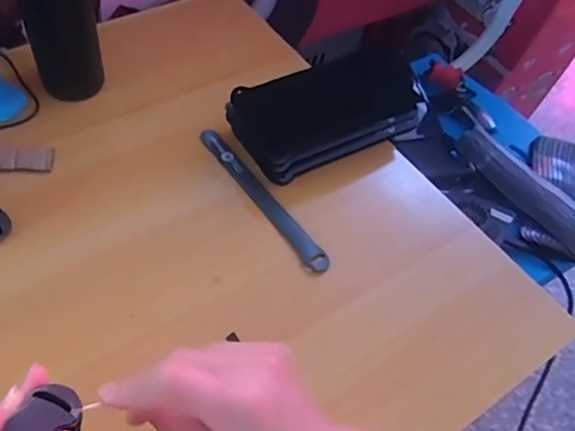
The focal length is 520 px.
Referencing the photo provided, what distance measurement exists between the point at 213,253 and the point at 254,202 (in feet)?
0.238

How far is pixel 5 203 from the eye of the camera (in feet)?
1.529

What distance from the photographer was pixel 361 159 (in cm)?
59.6

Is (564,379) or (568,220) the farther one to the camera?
(564,379)

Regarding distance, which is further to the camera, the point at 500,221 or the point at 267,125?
the point at 500,221

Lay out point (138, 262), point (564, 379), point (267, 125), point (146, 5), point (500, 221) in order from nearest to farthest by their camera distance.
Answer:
point (138, 262)
point (267, 125)
point (500, 221)
point (146, 5)
point (564, 379)

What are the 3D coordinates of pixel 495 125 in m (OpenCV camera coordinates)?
(0.308, -0.135, 0.810)

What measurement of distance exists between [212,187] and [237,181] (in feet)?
0.107

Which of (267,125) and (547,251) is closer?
(267,125)

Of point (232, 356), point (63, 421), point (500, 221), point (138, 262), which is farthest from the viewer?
point (500, 221)

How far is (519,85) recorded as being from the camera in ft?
4.079

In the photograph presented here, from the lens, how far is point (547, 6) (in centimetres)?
102.7

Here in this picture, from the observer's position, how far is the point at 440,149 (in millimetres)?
716

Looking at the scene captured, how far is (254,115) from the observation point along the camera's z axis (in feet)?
1.736

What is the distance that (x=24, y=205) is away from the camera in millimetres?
468

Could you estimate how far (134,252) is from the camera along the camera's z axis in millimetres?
465

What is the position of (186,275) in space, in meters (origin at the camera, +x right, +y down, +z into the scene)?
(-0.092, 0.055, 0.461)

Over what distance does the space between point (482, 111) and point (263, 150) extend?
424 mm

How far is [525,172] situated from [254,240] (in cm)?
43.3

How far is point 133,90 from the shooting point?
0.606m

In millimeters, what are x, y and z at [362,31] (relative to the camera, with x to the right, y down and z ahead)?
(174, -435, 1248)

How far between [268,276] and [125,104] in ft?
0.922

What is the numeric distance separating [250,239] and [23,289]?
0.208m
